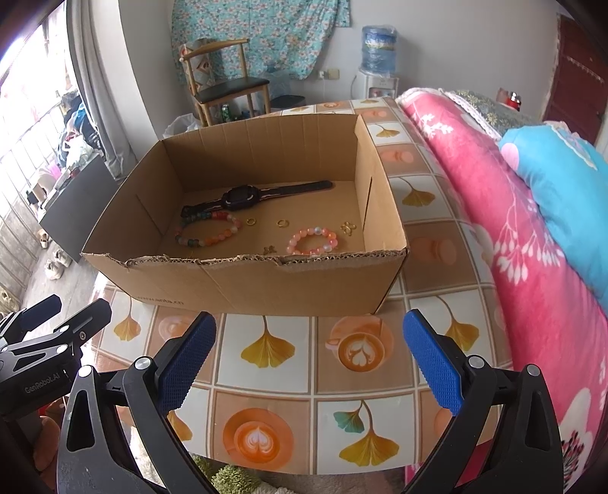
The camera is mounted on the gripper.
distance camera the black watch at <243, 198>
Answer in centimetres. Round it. 33
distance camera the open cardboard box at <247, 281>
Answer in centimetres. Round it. 17
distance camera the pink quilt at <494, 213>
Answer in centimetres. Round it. 28
